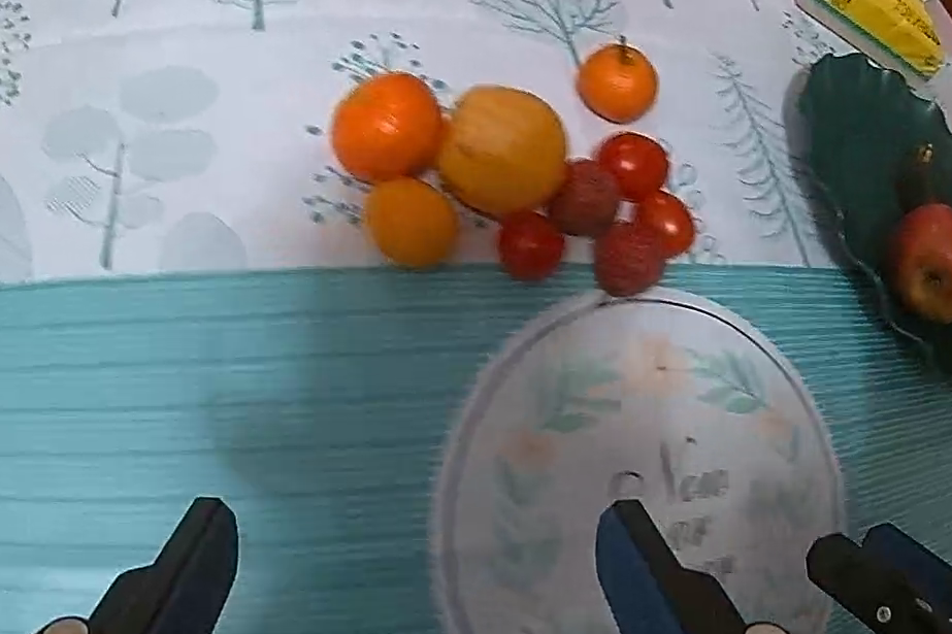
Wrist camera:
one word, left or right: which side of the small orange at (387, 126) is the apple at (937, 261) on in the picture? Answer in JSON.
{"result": "right"}
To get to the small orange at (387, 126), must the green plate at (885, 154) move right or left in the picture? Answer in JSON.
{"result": "left"}
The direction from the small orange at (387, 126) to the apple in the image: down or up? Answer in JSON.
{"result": "down"}
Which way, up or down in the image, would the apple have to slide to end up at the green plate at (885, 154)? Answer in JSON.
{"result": "up"}
